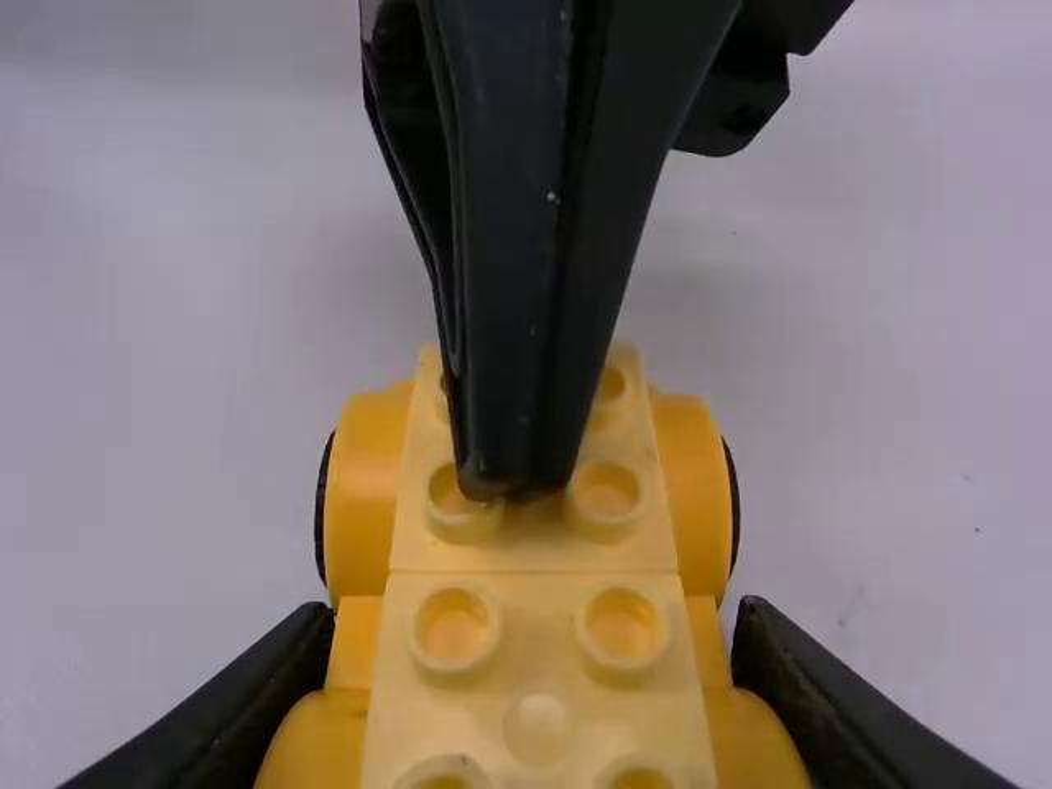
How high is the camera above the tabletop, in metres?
The camera is at 0.106 meters.

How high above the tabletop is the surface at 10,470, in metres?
It's 0.000 meters up.

